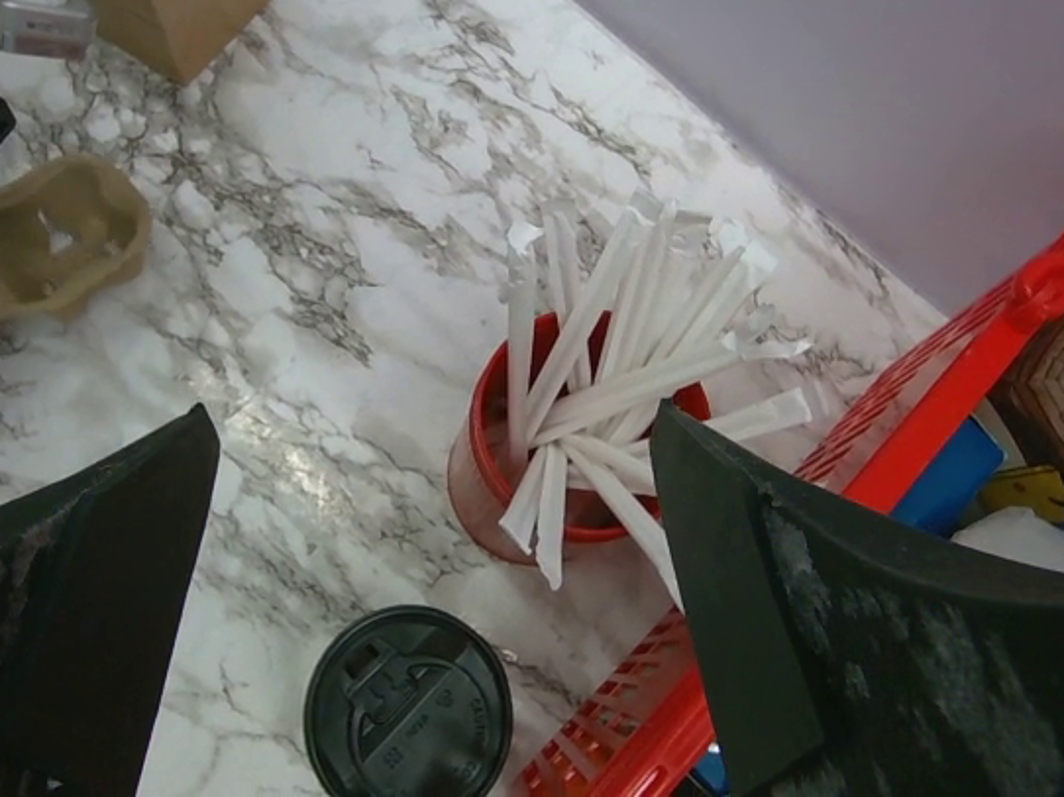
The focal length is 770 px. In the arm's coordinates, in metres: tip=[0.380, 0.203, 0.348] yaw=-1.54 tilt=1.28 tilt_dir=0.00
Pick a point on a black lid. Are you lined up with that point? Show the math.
Black lid: pixel (407, 707)
Where the gripper would land if it went straight down: (386, 585)
Error right in the image ~ 0.007 m
Error up in the image ~ -0.059 m
Image right, in the arm's axes = (cos(yaw), sin(yaw)) = (cos(-1.54), sin(-1.54)) = (0.031, -1.000)
Image up, in the arm's axes = (-sin(yaw), cos(yaw)) = (1.000, 0.031)
Move = error right * image right + error up * image up = 0.007 * (0.031, -1.000) + (-0.059) * (1.000, 0.031) = (-0.059, -0.009) m
Target = tip + move = (0.380, 0.203) + (-0.059, -0.009) = (0.321, 0.194) m
Length of the move = sqrt((-0.059)**2 + (-0.009)**2) = 0.060 m
Lined up (within 0.02 m)? 0.060 >= 0.02, so no
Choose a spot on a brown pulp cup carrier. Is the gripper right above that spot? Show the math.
Brown pulp cup carrier: pixel (61, 232)
Where the gripper would land if it went straight down: (386, 585)
Error right in the image ~ -0.217 m
Error up in the image ~ 0.216 m
Image right, in the arm's axes = (cos(yaw), sin(yaw)) = (cos(-1.54), sin(-1.54)) = (0.031, -1.000)
Image up, in the arm's axes = (-sin(yaw), cos(yaw)) = (1.000, 0.031)
Move = error right * image right + error up * image up = -0.217 * (0.031, -1.000) + 0.216 * (1.000, 0.031) = (0.209, 0.224) m
Target = tip + move = (0.380, 0.203) + (0.209, 0.224) = (0.589, 0.427) m
Length of the move = sqrt(0.209**2 + 0.224**2) = 0.306 m
Lined up (within 0.02 m)? 0.306 >= 0.02, so no
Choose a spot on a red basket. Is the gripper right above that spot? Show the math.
Red basket: pixel (638, 737)
Where the gripper would land if it went straight down: (386, 585)
Error right in the image ~ 0.071 m
Error up in the image ~ -0.063 m
Image right, in the arm's axes = (cos(yaw), sin(yaw)) = (cos(-1.54), sin(-1.54)) = (0.031, -1.000)
Image up, in the arm's axes = (-sin(yaw), cos(yaw)) = (1.000, 0.031)
Move = error right * image right + error up * image up = 0.071 * (0.031, -1.000) + (-0.063) * (1.000, 0.031) = (-0.061, -0.073) m
Target = tip + move = (0.380, 0.203) + (-0.061, -0.073) = (0.319, 0.130) m
Length of the move = sqrt((-0.061)**2 + (-0.073)**2) = 0.095 m
Lined up (within 0.02 m)? 0.095 >= 0.02, so no
